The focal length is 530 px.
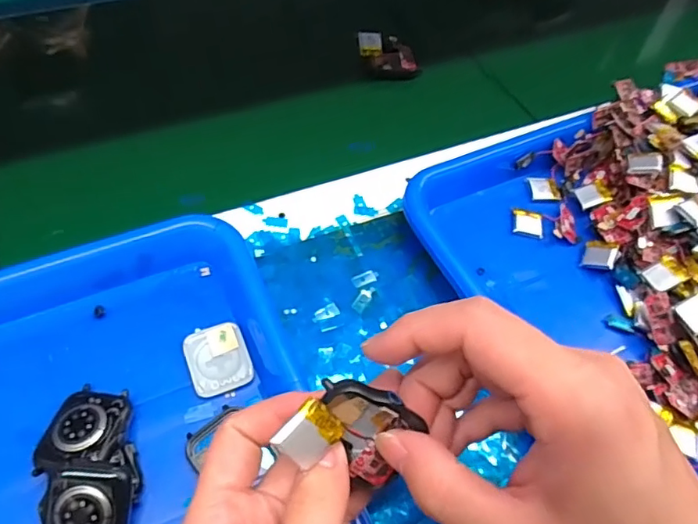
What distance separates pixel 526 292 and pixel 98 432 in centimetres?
25.7

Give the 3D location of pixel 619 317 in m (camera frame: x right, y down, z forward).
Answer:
(0.167, 0.034, 0.334)

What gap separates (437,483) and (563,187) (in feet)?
0.905

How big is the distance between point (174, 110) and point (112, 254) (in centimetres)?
79.9

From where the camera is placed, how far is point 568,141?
0.385 meters

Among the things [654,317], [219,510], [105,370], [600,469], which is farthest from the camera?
[654,317]

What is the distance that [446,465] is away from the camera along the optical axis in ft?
0.602

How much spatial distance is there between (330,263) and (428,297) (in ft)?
0.220

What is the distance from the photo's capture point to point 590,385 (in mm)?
161

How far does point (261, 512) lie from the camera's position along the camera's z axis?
19.0 centimetres

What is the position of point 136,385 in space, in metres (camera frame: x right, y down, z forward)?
(-0.118, 0.068, 0.289)

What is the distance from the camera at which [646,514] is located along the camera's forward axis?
0.153m

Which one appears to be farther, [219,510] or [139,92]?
[139,92]

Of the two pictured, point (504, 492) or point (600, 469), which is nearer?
point (600, 469)

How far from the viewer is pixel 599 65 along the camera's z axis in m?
1.341

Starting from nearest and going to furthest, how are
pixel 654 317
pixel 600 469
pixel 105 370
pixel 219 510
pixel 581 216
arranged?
pixel 600 469, pixel 219 510, pixel 105 370, pixel 654 317, pixel 581 216

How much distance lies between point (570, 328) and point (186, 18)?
900mm

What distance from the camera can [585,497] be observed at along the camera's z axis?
15.7 centimetres

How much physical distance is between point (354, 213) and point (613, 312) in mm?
177

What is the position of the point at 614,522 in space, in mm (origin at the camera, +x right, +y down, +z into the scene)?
(76, 75, 155)

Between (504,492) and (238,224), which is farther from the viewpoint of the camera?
(238,224)

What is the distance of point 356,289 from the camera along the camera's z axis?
0.337 metres

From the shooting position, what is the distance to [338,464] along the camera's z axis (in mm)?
193
